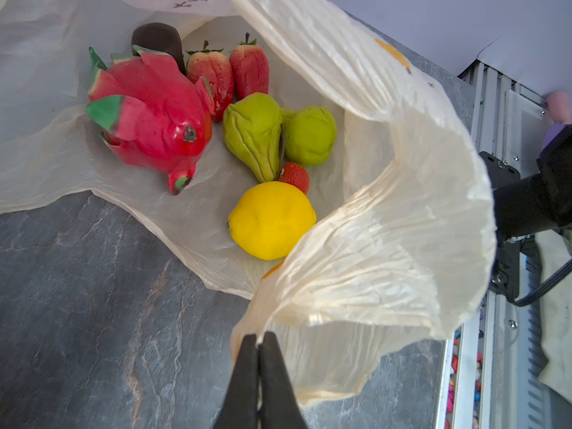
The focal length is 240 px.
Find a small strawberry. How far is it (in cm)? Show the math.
Pixel: (294, 176)
Endpoints: (281, 169), (309, 182)
Size in pixels = sqrt((309 - 281)^2 + (182 - 169)^2) = 31 px
True size ≈ 3.3 cm
Distance = focal length * true size / size in pixels = 240 * 3.3 / 31 = 25.5 cm
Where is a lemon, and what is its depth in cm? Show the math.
Pixel: (272, 216)
Endpoints: (243, 249), (297, 188)
Size in pixels = sqrt((297 - 243)^2 + (249 - 188)^2) = 81 px
True size ≈ 7.4 cm
Distance = focal length * true size / size in pixels = 240 * 7.4 / 81 = 21.9 cm
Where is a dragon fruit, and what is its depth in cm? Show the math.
Pixel: (151, 111)
Endpoints: (115, 152), (175, 60)
Size in pixels = sqrt((175 - 115)^2 + (152 - 60)^2) = 110 px
True size ≈ 8.9 cm
Distance = focal length * true size / size in pixels = 240 * 8.9 / 110 = 19.4 cm
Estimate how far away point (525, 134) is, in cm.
41.8
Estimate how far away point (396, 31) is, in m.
0.457
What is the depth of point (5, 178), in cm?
23.7
